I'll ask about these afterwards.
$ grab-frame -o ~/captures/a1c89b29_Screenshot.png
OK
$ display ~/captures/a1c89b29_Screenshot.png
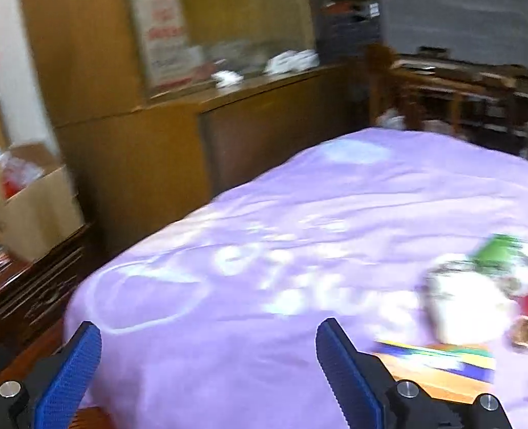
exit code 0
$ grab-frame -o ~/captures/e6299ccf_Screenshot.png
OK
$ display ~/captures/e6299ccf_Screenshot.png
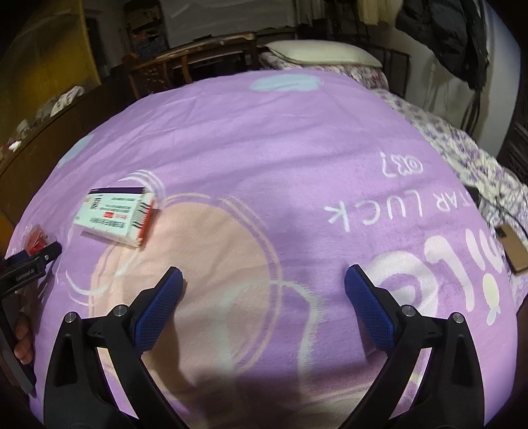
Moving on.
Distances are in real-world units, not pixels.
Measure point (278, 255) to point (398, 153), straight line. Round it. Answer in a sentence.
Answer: Between point (278, 255) and point (398, 153), the distance is 7 inches.
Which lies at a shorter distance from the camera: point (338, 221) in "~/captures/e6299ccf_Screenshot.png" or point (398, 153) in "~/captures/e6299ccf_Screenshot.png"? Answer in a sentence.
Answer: From the camera's viewpoint, the closer of point (338, 221) in "~/captures/e6299ccf_Screenshot.png" and point (398, 153) in "~/captures/e6299ccf_Screenshot.png" is point (338, 221) in "~/captures/e6299ccf_Screenshot.png".
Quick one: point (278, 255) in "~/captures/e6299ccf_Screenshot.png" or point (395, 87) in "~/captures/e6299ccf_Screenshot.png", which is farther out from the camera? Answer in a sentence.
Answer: When point (395, 87) in "~/captures/e6299ccf_Screenshot.png" and point (278, 255) in "~/captures/e6299ccf_Screenshot.png" are compared by camera distance, the farther is point (395, 87) in "~/captures/e6299ccf_Screenshot.png".
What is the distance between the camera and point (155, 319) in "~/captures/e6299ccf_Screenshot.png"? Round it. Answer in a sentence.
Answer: Point (155, 319) in "~/captures/e6299ccf_Screenshot.png" has a depth from the camera of 3 inches.
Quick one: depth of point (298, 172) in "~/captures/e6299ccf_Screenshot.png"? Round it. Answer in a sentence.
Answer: The estimated depth of point (298, 172) in "~/captures/e6299ccf_Screenshot.png" from the camera is 7 inches.
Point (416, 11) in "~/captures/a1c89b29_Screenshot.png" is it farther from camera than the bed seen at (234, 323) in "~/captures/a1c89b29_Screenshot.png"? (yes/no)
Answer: Yes.
